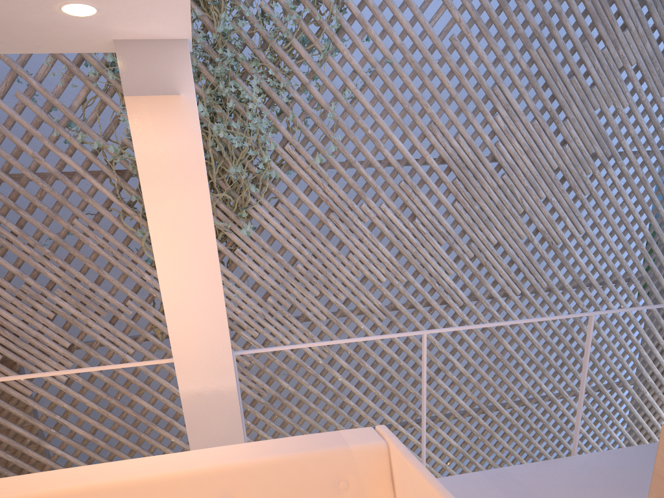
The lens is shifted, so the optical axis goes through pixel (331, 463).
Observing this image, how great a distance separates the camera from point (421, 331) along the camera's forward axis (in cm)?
158

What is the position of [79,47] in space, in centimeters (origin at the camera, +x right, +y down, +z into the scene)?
(-53, -87, 112)

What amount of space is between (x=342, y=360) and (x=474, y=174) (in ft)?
4.22

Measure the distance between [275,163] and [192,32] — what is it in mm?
616

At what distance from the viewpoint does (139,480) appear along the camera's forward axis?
108cm

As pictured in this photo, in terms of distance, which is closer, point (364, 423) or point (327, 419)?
point (327, 419)

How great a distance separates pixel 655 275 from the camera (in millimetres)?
3746

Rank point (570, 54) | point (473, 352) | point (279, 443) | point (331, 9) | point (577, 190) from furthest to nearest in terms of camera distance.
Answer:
point (473, 352) > point (577, 190) > point (570, 54) > point (331, 9) > point (279, 443)

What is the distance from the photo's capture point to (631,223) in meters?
3.58

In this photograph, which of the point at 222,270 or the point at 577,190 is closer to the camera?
the point at 222,270

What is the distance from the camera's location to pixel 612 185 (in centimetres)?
342

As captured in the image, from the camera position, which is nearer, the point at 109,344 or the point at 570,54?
the point at 109,344

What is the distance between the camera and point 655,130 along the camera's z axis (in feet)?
11.1

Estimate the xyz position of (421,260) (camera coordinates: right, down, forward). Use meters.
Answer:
(0.52, -1.19, 3.12)

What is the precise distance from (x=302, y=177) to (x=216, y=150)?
444 mm

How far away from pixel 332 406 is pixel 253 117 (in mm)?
1560

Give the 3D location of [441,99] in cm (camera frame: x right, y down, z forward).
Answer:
(58, -193, 283)

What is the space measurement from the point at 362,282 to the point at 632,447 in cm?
181

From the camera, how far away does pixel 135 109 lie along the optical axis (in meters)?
1.14

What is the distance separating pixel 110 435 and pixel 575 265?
10.2 ft

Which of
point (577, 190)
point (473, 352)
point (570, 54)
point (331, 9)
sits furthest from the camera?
point (473, 352)

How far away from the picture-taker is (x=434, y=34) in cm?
270

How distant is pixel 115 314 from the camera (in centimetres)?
269
